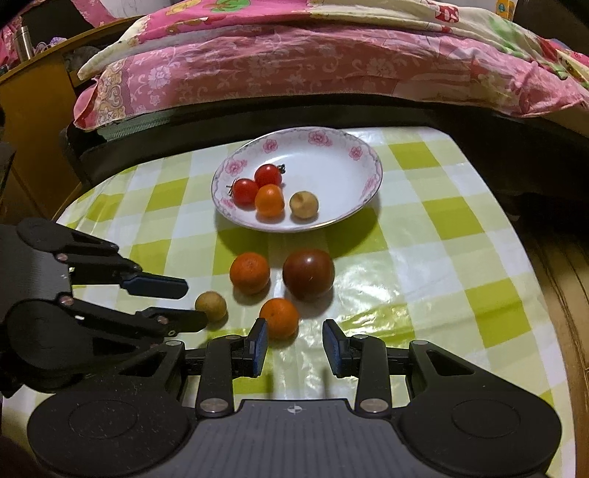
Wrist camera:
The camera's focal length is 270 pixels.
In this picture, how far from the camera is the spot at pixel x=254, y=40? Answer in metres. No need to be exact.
0.29
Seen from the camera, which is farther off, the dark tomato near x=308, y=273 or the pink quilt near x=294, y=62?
pink quilt
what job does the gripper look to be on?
It looks like it's moving the round tomato-like items between the cloth and the dish.
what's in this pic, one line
A black gripper over a checked cloth with small round tomato-like items, some in a floral-patterned dish and some loose on the cloth.
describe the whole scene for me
A black gripper reaches over a low surface covered with a green, yellow and white checked cloth. A white oval dish with a pink floral pattern holds a few small round tomato-like items, and more round items in orange, tan and dark brown-red lie in front of it. Behind is what looks like a bed with pink patterned bedding.
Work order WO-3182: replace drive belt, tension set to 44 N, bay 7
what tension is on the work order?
44 N
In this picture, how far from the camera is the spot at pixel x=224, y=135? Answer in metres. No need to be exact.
0.37
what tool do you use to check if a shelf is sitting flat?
A spirit level
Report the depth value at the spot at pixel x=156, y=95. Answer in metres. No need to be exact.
0.33
